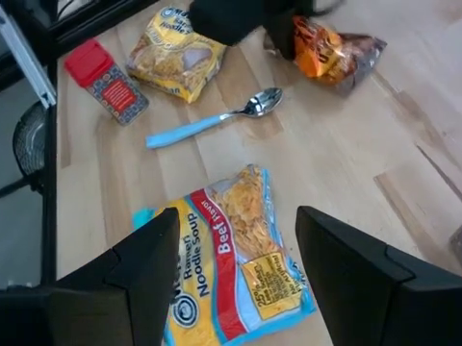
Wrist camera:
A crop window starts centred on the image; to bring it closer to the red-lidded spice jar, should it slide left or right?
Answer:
Left.
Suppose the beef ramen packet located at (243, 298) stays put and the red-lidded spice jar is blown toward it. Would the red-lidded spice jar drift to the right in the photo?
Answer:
Yes.
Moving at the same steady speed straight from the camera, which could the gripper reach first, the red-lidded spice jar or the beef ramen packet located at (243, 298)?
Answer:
The beef ramen packet.
